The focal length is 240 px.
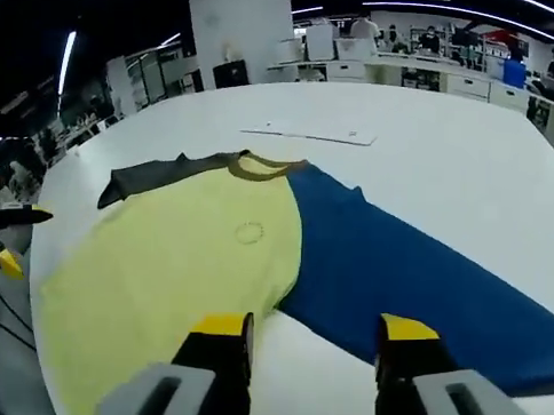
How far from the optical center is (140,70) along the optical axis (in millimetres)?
4690

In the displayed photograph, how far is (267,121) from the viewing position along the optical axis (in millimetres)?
557

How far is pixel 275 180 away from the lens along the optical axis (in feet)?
1.063

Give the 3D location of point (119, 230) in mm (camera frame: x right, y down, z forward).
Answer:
(-231, 33, 298)

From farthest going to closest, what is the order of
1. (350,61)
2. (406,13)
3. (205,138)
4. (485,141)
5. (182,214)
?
1. (406,13)
2. (350,61)
3. (205,138)
4. (485,141)
5. (182,214)

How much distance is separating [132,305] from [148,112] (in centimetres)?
144.9

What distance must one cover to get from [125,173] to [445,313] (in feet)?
1.807

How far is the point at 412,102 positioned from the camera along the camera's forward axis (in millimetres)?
577

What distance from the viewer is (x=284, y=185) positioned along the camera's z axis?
1.017 feet

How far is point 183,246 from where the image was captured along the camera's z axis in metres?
0.250

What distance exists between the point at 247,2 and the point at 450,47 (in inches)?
177.20

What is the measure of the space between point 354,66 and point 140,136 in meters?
1.942

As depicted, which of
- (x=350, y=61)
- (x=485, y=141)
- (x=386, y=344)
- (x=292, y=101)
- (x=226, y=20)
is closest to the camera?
(x=386, y=344)

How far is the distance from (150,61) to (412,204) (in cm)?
682.7

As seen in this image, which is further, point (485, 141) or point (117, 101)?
point (117, 101)

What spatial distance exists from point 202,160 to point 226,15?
2837 mm

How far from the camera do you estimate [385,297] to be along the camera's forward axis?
0.161 m

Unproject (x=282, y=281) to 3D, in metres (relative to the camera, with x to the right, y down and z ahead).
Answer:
(0.003, 0.061, 0.190)

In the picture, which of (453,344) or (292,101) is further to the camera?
(292,101)

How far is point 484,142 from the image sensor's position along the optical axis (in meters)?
0.336

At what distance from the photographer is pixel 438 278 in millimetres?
159

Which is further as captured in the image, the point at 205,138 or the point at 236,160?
the point at 205,138

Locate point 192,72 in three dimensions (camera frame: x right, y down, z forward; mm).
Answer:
(-1321, -1983, 3054)
